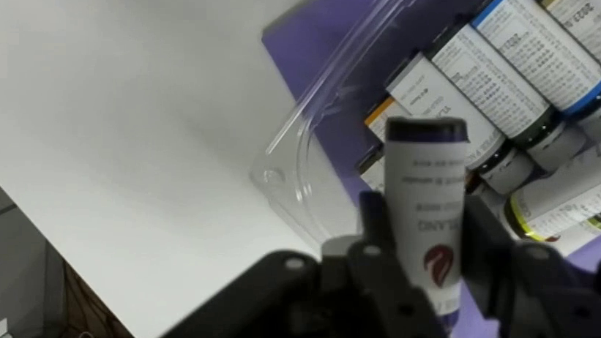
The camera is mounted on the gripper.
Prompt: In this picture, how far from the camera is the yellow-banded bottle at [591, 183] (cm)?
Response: 20.3

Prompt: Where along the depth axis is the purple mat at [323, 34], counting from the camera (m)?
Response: 0.286

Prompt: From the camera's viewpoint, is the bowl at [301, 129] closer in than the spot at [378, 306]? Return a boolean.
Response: False

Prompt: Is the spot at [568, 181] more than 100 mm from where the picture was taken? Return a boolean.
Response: True

